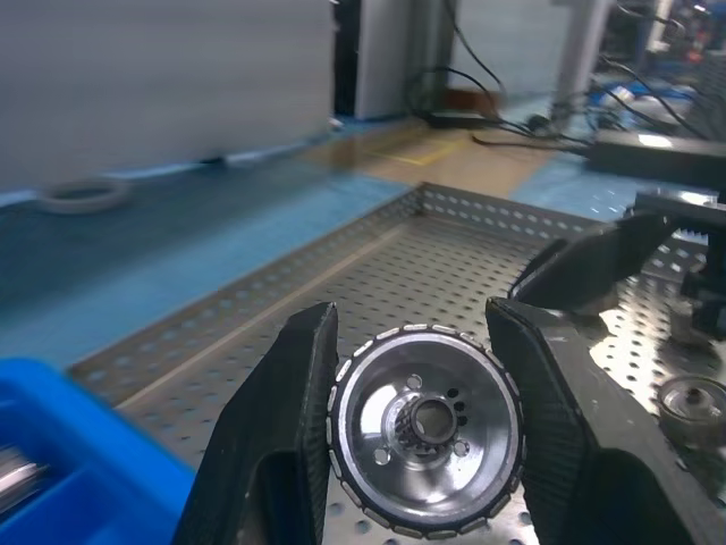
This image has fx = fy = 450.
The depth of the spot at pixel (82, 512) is 17.0 centimeters.
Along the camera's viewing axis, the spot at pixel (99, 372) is 23.4 centimeters out.
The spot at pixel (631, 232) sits 17.4 centimeters from the camera.
